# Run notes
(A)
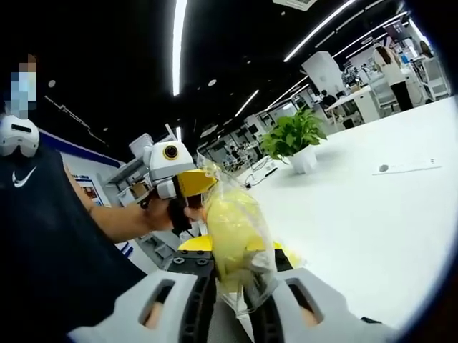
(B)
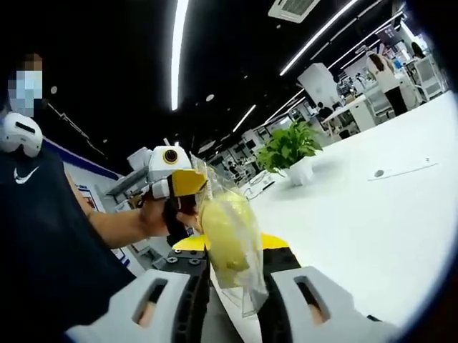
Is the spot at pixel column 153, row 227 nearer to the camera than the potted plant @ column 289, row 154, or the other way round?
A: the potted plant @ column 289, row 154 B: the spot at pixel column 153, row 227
B
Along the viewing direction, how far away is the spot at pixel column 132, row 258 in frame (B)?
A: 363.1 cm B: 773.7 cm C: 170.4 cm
C
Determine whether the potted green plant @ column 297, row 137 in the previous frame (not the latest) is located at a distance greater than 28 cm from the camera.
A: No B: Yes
B
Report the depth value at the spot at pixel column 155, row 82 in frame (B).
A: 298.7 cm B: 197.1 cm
B
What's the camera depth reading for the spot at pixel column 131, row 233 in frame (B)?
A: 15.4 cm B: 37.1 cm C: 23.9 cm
C
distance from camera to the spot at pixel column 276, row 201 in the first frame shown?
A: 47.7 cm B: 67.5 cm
B
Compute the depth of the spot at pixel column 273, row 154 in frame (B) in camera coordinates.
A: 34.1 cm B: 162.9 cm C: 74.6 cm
C
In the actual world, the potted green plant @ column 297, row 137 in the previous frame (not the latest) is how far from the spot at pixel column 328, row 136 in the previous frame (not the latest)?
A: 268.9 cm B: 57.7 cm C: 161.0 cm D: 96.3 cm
B
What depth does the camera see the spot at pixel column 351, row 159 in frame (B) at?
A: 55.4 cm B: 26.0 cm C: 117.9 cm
A
